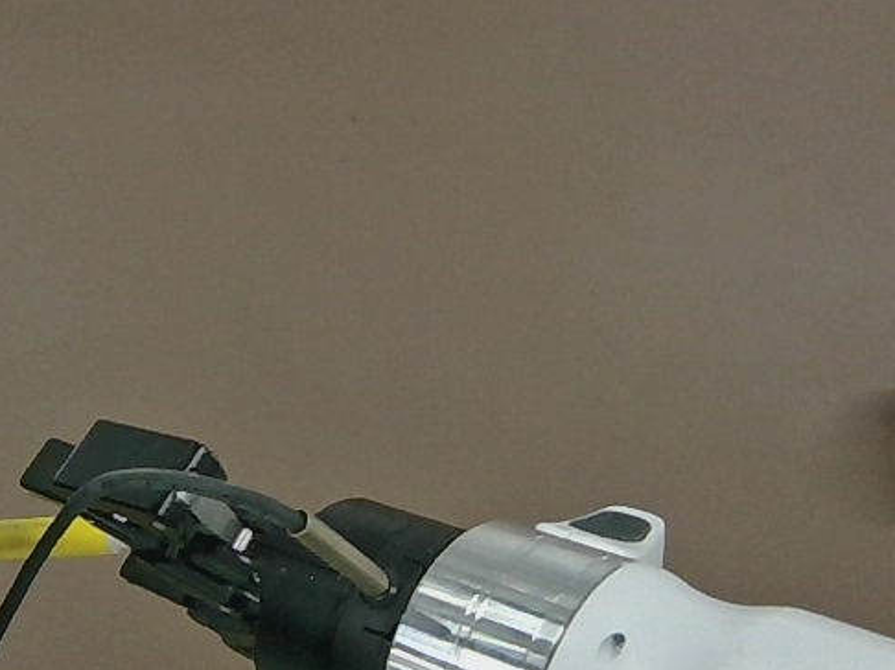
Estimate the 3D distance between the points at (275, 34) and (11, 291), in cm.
26.6
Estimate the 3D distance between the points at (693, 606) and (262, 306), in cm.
58.2
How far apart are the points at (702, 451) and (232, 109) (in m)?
0.412
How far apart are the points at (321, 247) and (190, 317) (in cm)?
10.5
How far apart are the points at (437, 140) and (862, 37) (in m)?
0.324
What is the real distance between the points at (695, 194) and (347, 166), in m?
0.248
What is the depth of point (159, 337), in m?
0.884
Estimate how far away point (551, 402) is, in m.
0.884
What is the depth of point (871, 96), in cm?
91.7
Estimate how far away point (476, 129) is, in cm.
90.6
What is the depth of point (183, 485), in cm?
39.1
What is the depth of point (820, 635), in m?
0.312
